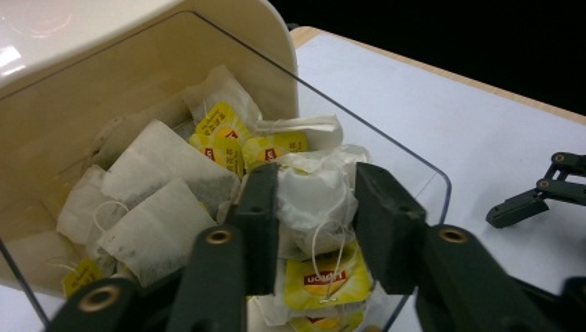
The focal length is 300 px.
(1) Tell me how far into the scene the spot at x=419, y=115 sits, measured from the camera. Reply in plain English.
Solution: I'd estimate 347 mm.
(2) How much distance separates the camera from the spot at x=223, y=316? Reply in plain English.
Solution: I'd say 48 mm.
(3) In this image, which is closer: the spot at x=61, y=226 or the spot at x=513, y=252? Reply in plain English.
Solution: The spot at x=61, y=226, by the look of it.
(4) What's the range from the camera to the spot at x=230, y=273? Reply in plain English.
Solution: 57 mm, roughly.
